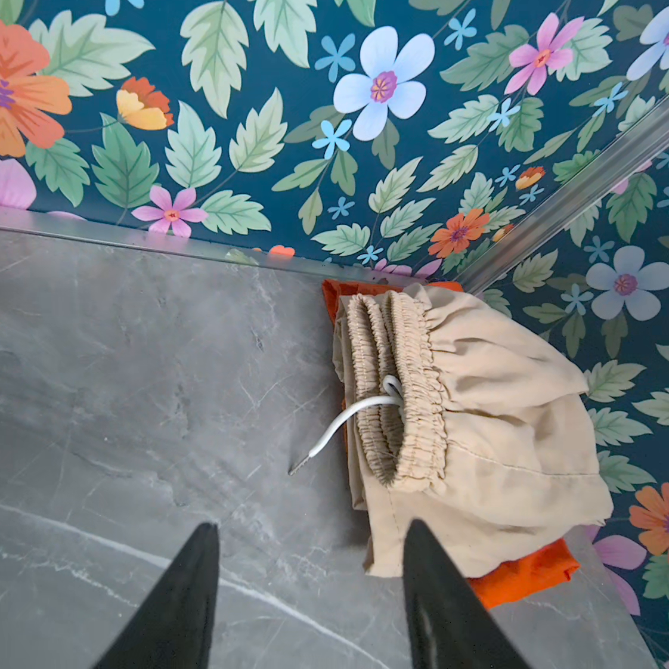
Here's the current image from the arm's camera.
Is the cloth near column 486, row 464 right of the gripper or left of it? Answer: Right
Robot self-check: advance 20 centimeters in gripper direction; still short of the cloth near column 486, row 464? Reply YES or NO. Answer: NO
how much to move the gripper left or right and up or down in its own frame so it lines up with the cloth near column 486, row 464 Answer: 13.2 centimeters to the right and 13.9 centimeters down
